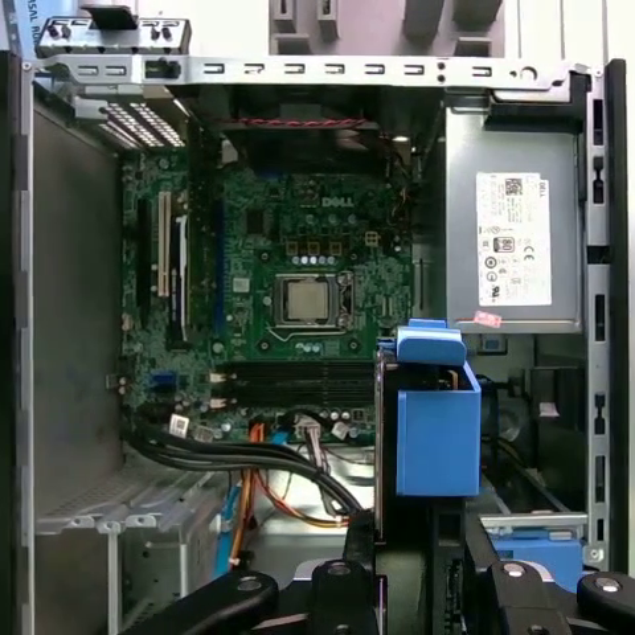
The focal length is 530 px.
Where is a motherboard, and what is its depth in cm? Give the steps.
Position in the image: (267, 281)
Edges: (123, 292), (412, 298)
Size in the image = √((412 − 123)² + (298 − 292)²) = 289 px
Real size ≈ 24.0 cm
Depth = focal length × real size / size in the image = 530 × 24.0 / 289 = 44.0 cm
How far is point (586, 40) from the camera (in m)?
0.47
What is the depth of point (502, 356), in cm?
45.5
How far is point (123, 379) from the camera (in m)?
0.42
